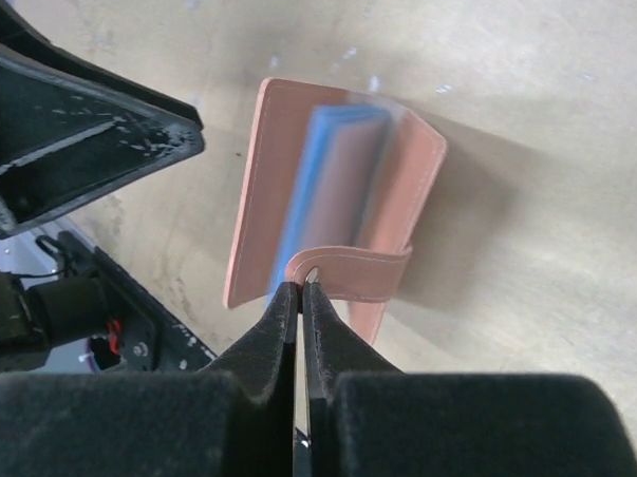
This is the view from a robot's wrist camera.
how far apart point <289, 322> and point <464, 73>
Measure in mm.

148 mm

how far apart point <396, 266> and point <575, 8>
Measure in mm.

115 mm

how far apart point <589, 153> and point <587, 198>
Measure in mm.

17 mm

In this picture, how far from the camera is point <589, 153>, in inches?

6.9 in

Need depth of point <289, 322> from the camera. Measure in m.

0.105 m

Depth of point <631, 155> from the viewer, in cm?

16.8 cm

